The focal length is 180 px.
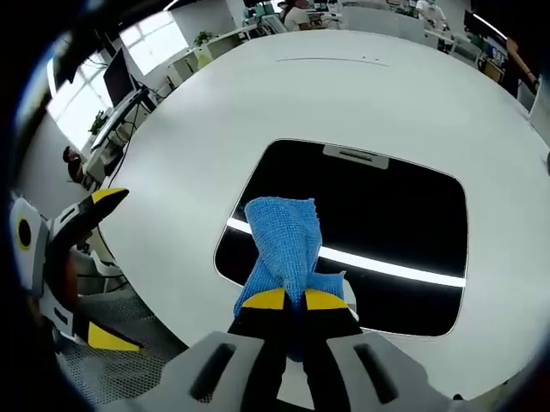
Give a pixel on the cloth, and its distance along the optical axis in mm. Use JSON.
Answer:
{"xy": [284, 240], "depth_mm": 112}

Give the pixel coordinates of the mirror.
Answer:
(387, 215)

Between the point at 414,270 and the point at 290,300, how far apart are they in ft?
0.340

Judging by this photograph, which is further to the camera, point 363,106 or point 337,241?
point 363,106

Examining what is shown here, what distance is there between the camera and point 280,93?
26.1 centimetres

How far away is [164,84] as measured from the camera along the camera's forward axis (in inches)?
114.58

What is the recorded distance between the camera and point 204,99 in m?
0.335

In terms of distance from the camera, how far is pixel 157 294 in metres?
0.157

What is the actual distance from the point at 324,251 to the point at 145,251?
0.226 meters

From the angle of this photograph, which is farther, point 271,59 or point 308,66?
point 271,59

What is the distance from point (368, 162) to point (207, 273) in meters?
0.193

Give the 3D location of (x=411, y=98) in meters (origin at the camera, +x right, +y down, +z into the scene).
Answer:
(0.212, -0.187, 0.205)

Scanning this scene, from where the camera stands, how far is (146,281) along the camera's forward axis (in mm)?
167

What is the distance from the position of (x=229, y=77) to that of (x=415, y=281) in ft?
1.780

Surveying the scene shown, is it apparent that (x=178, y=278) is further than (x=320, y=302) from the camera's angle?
Yes

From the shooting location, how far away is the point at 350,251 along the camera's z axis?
0.134 meters

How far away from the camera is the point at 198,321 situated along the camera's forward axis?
5.38 inches

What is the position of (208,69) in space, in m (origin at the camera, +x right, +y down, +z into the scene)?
(-0.298, -0.543, 0.501)

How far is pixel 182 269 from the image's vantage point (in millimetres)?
164
